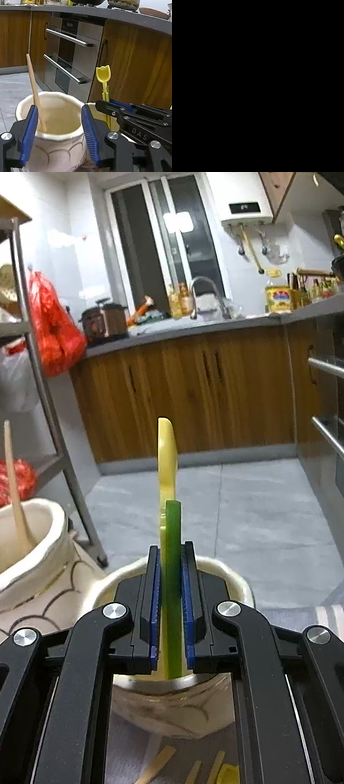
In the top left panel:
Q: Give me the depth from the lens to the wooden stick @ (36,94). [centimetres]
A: about 17.0 cm
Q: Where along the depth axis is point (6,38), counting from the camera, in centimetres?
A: about 126.1 cm
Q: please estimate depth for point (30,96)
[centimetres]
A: about 16.8 cm
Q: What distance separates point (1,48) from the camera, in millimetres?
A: about 1272 mm
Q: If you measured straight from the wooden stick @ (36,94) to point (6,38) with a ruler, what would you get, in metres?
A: about 1.417 m
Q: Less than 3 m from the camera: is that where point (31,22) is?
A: yes
